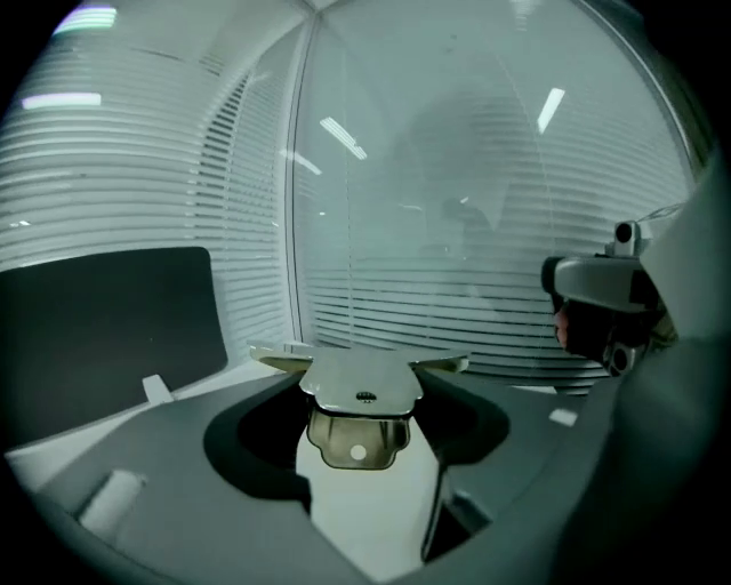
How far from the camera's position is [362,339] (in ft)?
1.445

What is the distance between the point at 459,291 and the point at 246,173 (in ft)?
1.800

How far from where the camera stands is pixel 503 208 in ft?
0.811

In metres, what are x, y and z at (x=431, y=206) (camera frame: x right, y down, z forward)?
(0.128, -0.170, 0.307)

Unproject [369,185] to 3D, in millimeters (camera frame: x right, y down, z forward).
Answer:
(7, -240, 352)

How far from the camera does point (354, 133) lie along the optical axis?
33.4cm

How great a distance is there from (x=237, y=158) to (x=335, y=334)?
517 millimetres

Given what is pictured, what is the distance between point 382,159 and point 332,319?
419mm

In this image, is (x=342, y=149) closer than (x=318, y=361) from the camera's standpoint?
No

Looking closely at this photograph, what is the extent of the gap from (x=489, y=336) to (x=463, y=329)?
56mm

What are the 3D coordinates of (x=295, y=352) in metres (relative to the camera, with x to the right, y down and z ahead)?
(-0.041, 0.035, 0.093)

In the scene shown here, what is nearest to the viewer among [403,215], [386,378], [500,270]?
[386,378]

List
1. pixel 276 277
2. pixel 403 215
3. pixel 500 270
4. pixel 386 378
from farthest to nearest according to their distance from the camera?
pixel 276 277
pixel 403 215
pixel 500 270
pixel 386 378

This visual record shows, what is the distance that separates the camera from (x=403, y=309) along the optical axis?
375 millimetres

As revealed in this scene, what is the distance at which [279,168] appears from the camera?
0.388 metres

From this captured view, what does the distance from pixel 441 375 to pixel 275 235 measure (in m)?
0.490

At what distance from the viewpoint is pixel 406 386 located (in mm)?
69

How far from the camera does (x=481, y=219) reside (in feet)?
0.888

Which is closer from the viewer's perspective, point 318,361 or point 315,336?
point 318,361

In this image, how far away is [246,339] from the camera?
14.64 inches

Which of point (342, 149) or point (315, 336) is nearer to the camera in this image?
point (342, 149)

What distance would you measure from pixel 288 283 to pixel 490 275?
49.5 cm

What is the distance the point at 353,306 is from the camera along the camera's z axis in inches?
17.08
